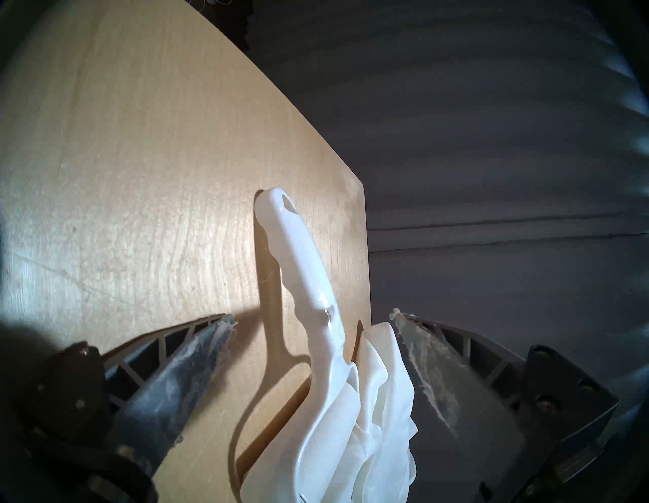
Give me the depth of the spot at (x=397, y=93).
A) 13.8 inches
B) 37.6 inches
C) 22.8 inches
B
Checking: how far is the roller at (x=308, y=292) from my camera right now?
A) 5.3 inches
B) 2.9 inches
A
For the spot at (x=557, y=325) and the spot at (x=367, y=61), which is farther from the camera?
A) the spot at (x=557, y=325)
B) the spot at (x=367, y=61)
B
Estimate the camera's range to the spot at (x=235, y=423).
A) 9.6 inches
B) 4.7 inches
B
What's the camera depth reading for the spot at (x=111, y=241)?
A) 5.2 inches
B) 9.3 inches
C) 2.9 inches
C
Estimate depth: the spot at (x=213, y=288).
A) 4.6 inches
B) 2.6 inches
A
